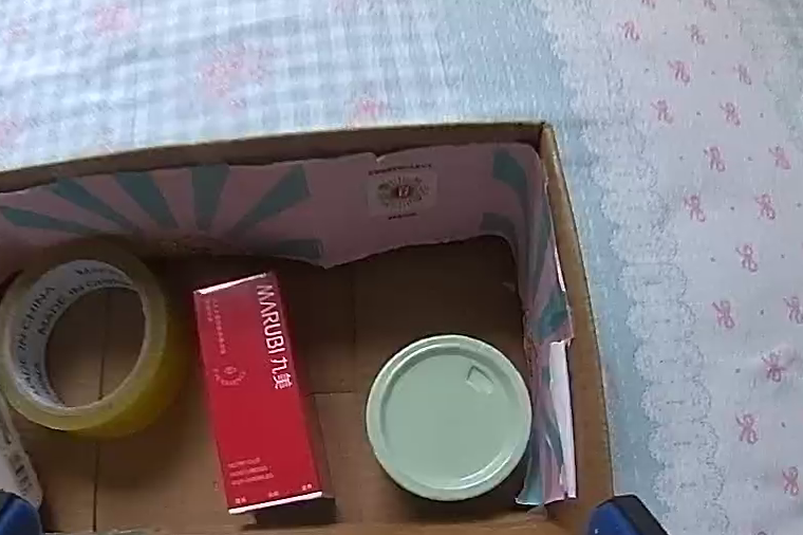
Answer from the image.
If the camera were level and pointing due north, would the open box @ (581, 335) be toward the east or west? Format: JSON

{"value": "east"}

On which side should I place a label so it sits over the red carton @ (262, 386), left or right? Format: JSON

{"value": "left"}

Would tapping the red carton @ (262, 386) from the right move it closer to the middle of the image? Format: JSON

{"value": "no"}

